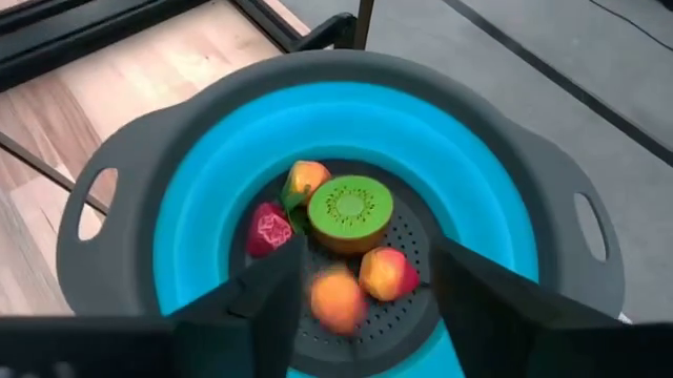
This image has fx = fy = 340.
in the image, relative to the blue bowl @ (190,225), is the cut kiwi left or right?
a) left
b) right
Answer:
b) right
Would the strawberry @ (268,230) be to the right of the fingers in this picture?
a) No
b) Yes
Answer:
a) No
